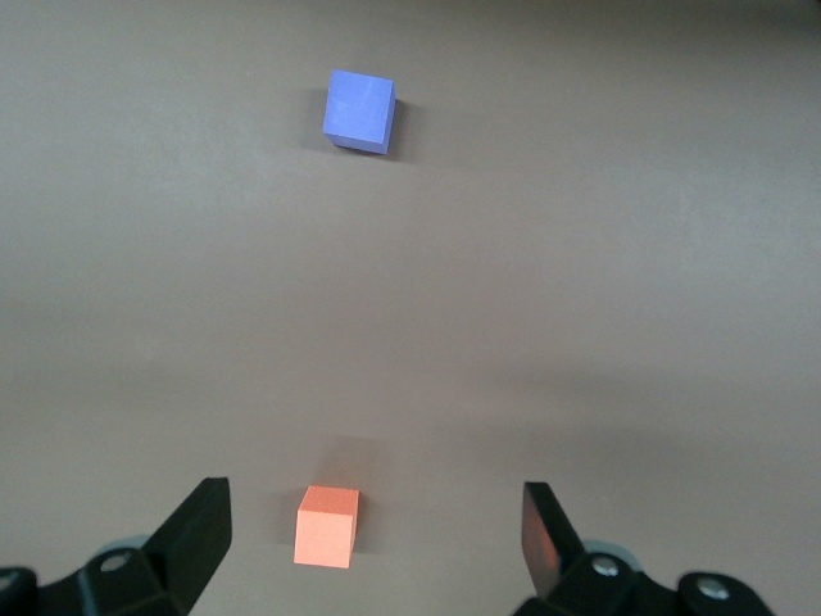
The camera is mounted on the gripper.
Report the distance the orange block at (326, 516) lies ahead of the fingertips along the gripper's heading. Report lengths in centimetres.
35.3 cm
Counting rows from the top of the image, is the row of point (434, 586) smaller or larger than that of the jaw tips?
Larger
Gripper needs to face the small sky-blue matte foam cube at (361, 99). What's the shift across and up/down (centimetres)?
Left: 3.6 cm / up: 22.3 cm
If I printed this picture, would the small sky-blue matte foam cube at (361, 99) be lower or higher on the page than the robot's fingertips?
Higher
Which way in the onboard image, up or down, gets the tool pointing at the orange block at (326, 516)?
Down
